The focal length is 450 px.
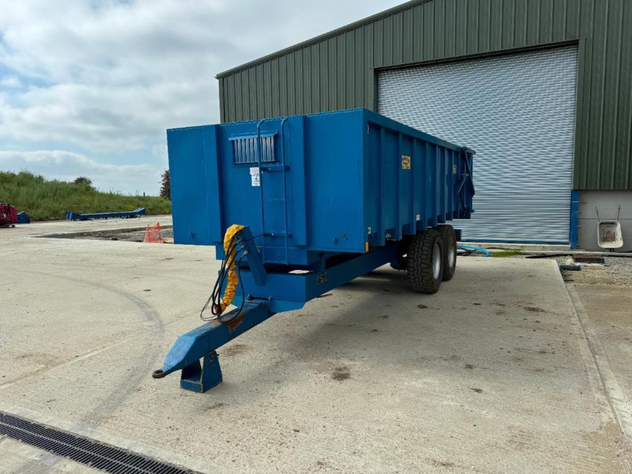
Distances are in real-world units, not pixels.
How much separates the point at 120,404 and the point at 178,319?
2568mm

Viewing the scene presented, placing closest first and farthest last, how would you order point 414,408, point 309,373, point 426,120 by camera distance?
point 414,408 < point 309,373 < point 426,120

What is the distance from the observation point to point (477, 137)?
14922mm

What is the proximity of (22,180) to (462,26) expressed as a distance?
38.5 m

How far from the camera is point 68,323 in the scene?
6215 millimetres

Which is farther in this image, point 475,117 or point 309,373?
point 475,117

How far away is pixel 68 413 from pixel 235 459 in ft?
5.32

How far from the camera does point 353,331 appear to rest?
5.68 m

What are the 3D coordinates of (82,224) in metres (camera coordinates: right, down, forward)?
(-13.66, -0.72, 26.34)

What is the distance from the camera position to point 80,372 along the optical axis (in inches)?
177

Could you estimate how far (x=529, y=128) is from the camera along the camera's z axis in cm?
1415

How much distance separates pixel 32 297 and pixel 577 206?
46.5 feet

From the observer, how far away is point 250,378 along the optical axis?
4285 millimetres

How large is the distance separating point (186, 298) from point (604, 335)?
5991 millimetres

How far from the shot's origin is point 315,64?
53.2ft

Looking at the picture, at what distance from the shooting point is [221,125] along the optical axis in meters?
4.98

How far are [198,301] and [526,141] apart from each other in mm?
11723

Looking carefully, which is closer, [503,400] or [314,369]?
[503,400]

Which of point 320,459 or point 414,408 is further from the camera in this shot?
point 414,408

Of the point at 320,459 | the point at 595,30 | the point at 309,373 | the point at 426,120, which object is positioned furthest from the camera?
the point at 426,120

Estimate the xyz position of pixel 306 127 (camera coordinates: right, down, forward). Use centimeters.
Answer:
(-9, -110, 453)

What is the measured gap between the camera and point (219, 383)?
4145mm

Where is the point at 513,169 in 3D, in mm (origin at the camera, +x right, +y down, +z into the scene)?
(6357, -2165, 14500)
